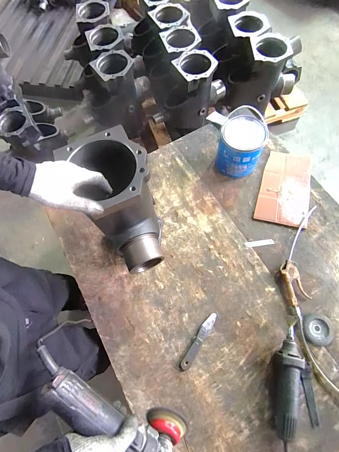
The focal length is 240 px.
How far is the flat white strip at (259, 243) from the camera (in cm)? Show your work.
Opposite edges: (244, 245), (274, 241)
Actual size across the line of sight: about 10.3 cm
Size in pixels = sqrt((274 - 244)^2 + (245 - 241)^2) = 30 px
Distance from the camera = focal length * actual size / size in pixels = 240 * 10.3 / 30 = 82.4 cm
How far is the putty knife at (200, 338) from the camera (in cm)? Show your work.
Opposite edges: (215, 312), (181, 370)
Actual size across the line of sight: about 20.2 cm
Size in pixels = sqrt((215 - 181)^2 + (370 - 312)^2) = 67 px
Distance from the camera = focal length * actual size / size in pixels = 240 * 20.2 / 67 = 72.4 cm
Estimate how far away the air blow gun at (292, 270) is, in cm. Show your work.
Opposite edges: (315, 205), (292, 309)
Actual size across the line of sight: about 35.2 cm
Size in pixels = sqrt((315 - 292)^2 + (309 - 205)^2) = 107 px
Distance from the camera = focal length * actual size / size in pixels = 240 * 35.2 / 107 = 79.0 cm
